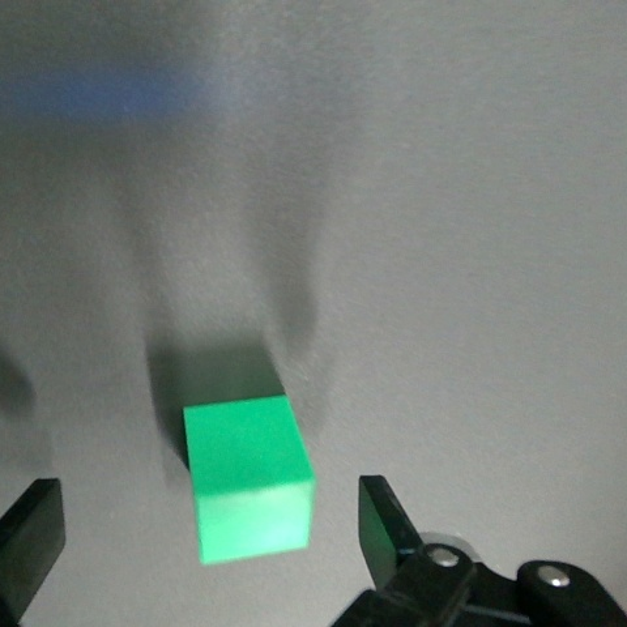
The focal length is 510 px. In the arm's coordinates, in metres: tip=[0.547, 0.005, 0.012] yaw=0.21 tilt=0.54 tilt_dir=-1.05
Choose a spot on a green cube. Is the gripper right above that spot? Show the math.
Green cube: pixel (246, 478)
Going straight down, the gripper lands at: (212, 510)
Gap right in the picture ≈ 0.010 m
Gap up in the picture ≈ 0.027 m
Picture right, in the arm's axes = (cos(yaw), sin(yaw)) = (cos(0.21), sin(0.21)) = (0.978, 0.208)
Picture up, in the arm's axes = (-sin(yaw), cos(yaw)) = (-0.208, 0.978)
Move = gap right × picture right + gap up × picture up = 0.010 × (0.978, 0.208) + 0.027 × (-0.208, 0.978) = (0.004, 0.028) m
Target = tip + move = (0.547, 0.005) + (0.004, 0.028) = (0.551, 0.033) m
Distance to move = √(0.004² + 0.028²) = 0.028 m
Lined up (within 0.02 m)? 0.028 ≥ 0.02, so no
